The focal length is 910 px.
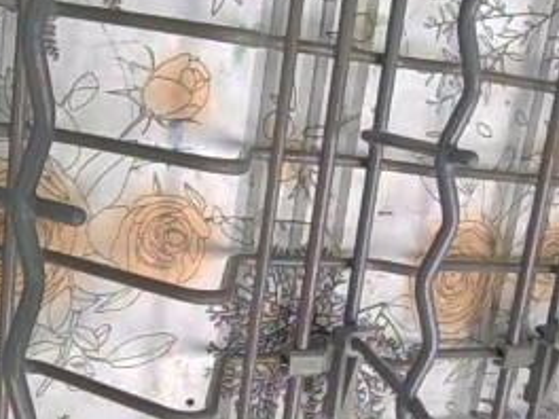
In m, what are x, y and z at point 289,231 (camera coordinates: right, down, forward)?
(0.002, 0.007, 0.263)

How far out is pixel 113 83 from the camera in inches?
9.01

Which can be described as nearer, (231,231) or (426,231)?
(231,231)

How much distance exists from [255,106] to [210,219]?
32 millimetres

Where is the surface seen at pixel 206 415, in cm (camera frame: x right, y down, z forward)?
(-2.1, 6.0, 25.9)

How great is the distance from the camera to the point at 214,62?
0.795 feet

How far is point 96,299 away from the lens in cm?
23.7

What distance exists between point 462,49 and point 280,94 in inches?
2.43

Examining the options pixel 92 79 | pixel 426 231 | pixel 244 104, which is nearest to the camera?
pixel 92 79

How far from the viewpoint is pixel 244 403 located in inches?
10.30

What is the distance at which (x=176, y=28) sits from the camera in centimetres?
20.0

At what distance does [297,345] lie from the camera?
26.8cm

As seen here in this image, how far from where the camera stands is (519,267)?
30.9 centimetres

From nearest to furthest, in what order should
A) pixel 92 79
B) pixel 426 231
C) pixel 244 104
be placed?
pixel 92 79, pixel 244 104, pixel 426 231

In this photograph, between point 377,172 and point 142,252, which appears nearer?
point 142,252

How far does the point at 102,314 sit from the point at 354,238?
79 millimetres

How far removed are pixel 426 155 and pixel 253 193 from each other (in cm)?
6.1

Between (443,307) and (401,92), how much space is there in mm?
73

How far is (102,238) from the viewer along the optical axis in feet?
0.771

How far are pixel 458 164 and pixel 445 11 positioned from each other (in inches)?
1.73

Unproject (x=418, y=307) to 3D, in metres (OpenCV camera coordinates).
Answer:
(0.044, 0.032, 0.288)

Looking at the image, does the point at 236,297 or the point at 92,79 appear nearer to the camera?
the point at 92,79

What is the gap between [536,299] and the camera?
0.321 metres
